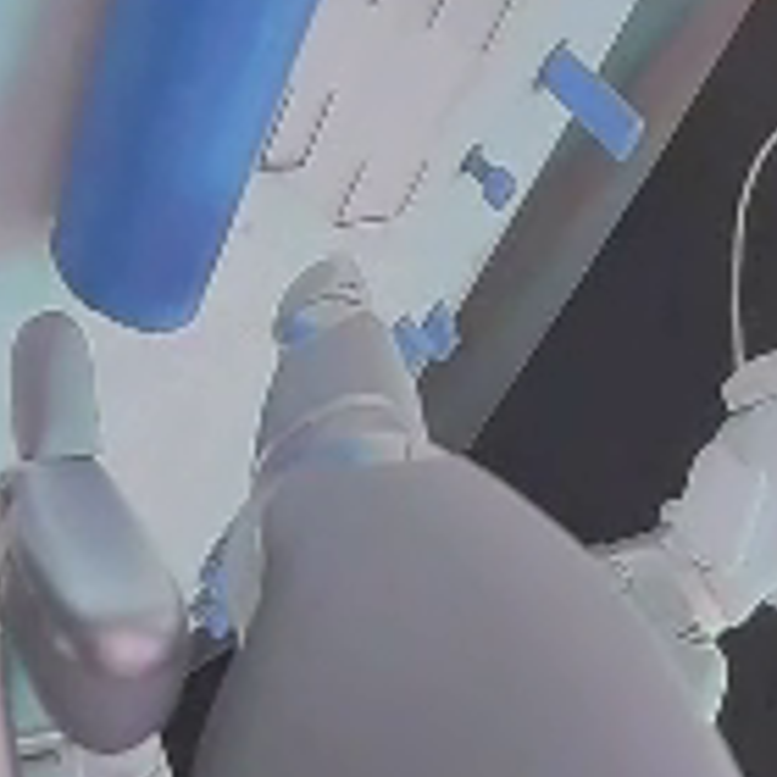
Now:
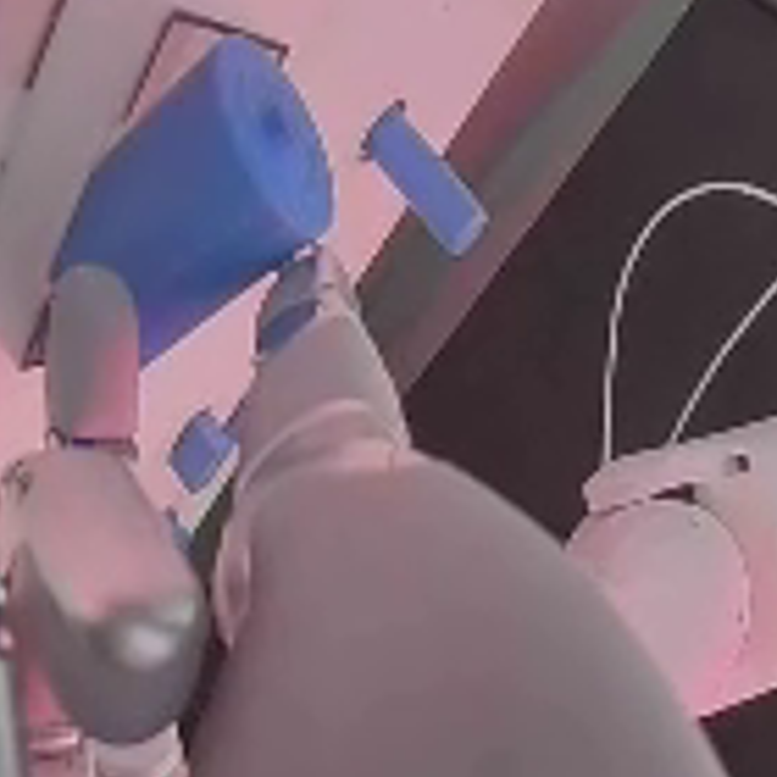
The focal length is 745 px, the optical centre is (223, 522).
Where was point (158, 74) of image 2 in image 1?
[445, 10]
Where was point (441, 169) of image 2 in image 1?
[601, 87]
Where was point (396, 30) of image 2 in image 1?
out of view
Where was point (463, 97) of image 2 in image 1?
[607, 34]
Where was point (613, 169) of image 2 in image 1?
[723, 107]
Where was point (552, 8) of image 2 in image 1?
out of view
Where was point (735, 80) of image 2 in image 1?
out of view
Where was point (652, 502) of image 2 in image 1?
out of view
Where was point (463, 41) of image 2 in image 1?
out of view
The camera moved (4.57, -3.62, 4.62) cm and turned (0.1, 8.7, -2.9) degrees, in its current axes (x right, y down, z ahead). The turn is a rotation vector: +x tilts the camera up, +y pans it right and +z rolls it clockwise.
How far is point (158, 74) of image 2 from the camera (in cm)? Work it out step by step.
Same point in image 1: (445, 10)
Lens distortion: too large to triangulate
Depth by eye ≈ 12.3 cm
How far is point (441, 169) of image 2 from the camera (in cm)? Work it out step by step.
Same point in image 1: (601, 87)
Lens distortion: too large to triangulate
Depth by eye ≈ 21.7 cm
